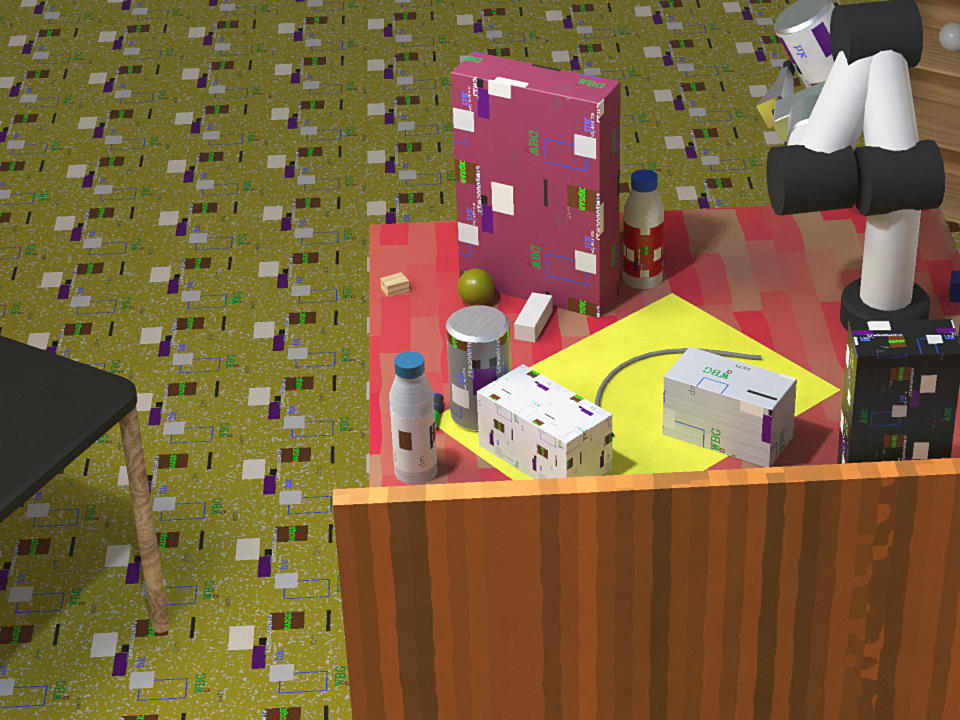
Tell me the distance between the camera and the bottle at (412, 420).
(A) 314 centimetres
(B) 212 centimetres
(B) 212 centimetres
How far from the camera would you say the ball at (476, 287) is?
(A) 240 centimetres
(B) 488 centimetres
(A) 240 centimetres
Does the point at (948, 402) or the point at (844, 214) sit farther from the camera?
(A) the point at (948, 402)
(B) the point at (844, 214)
(B) the point at (844, 214)
